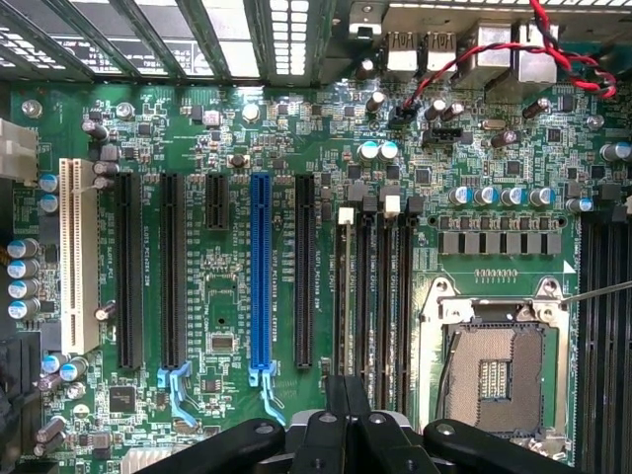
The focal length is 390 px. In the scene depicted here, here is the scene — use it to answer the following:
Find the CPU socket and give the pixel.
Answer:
(499, 371)

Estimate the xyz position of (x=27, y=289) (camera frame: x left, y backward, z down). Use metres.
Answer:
(0.131, -0.175, 0.022)

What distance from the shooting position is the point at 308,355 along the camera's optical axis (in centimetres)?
18.3

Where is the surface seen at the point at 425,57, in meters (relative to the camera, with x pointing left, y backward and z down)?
(-0.050, -0.176, -0.084)

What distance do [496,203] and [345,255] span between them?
0.265 feet

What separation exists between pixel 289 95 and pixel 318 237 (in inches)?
2.76

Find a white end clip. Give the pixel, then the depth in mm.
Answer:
(346, 214), 171 mm

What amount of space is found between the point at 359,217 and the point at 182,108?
9.9 cm

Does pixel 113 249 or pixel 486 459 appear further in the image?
pixel 113 249

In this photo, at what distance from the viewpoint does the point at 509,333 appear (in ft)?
0.64

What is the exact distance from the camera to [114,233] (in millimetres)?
185

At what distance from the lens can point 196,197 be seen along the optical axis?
186 mm

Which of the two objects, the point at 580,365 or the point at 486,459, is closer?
the point at 486,459

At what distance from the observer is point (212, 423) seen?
0.19 m

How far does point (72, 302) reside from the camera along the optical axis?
170mm

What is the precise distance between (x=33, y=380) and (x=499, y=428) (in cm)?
22.7

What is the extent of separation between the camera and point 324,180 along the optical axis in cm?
18.9

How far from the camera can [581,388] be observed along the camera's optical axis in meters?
0.20

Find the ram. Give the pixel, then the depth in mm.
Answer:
(342, 296), 191 mm
